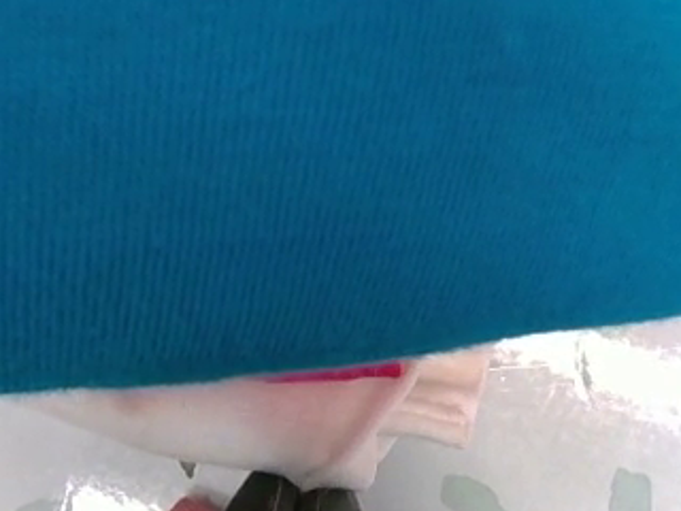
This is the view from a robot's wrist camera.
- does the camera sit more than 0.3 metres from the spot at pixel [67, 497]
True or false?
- False
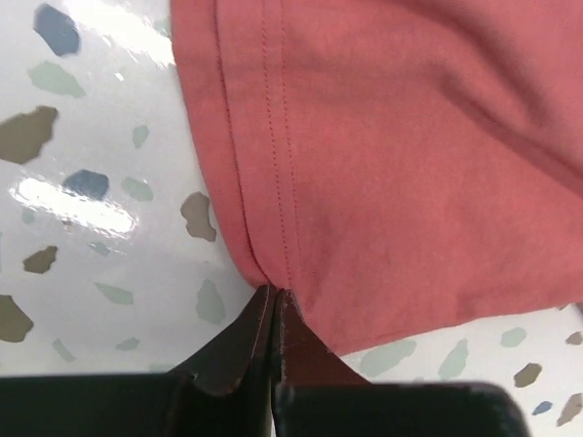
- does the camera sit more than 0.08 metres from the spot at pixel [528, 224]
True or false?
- True
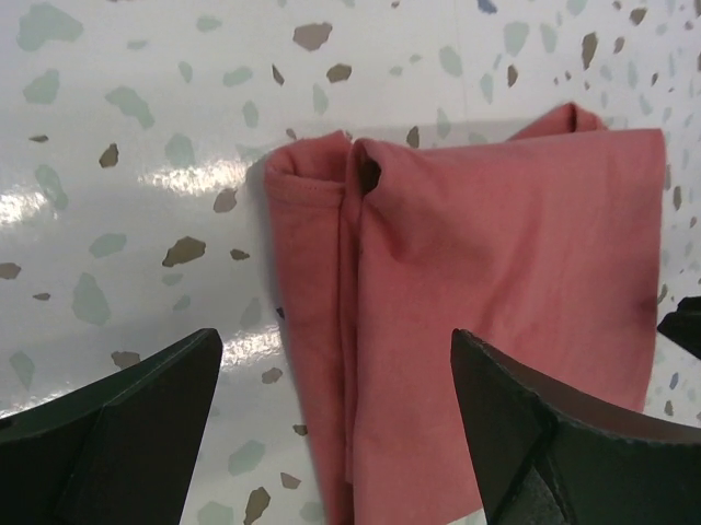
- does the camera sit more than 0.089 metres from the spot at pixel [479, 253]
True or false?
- True
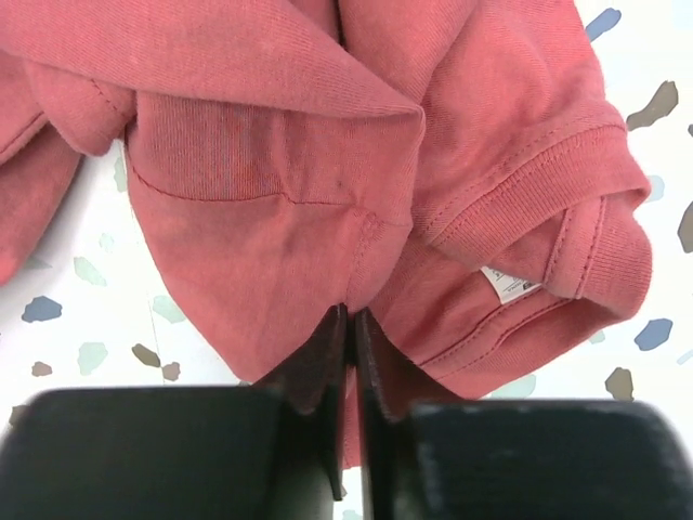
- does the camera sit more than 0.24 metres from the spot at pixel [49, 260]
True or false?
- False
